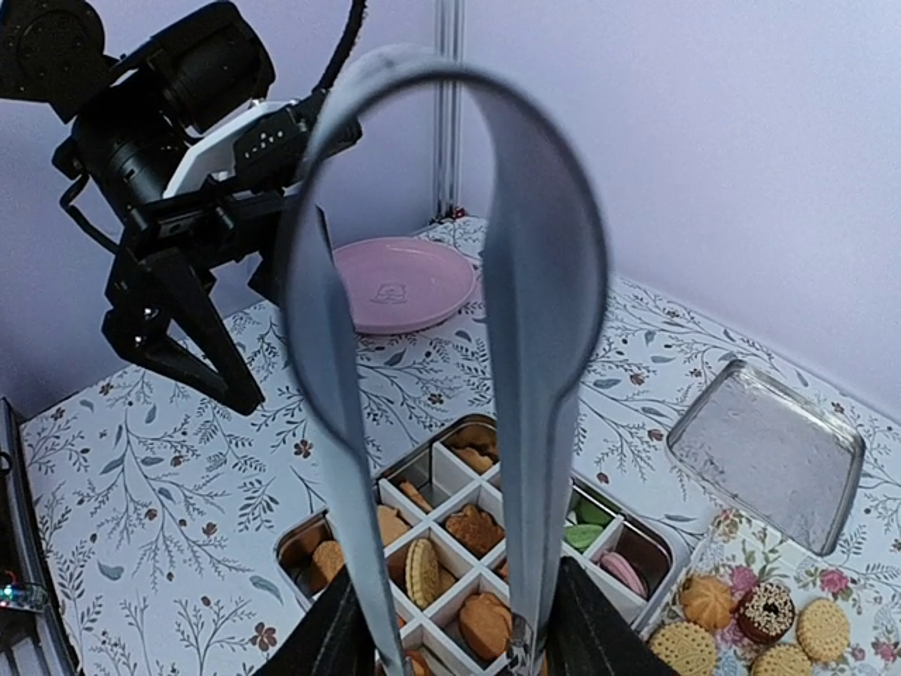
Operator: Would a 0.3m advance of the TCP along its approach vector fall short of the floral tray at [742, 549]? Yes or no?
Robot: No.
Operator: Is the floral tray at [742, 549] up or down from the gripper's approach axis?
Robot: Down.
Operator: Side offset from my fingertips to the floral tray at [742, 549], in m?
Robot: Right: 0.222m.
